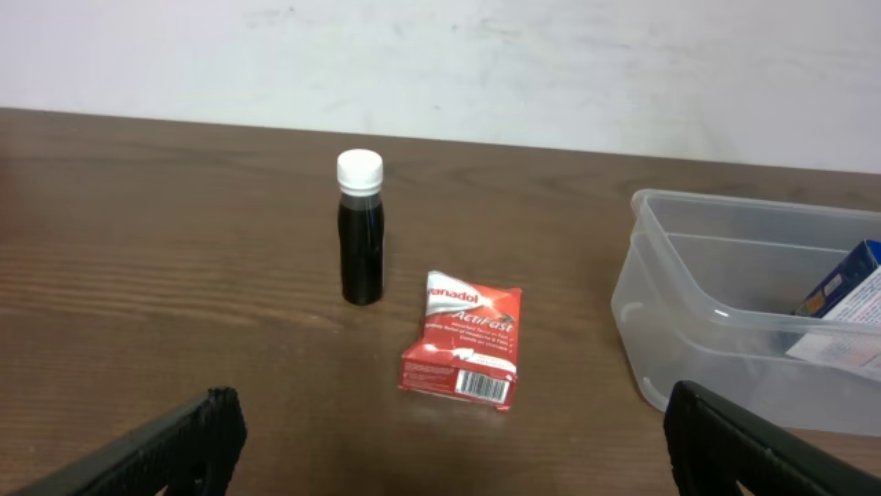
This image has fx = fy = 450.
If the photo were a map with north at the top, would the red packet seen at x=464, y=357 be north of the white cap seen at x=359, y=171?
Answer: no
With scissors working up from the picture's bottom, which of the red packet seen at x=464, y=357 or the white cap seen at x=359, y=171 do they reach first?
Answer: the red packet
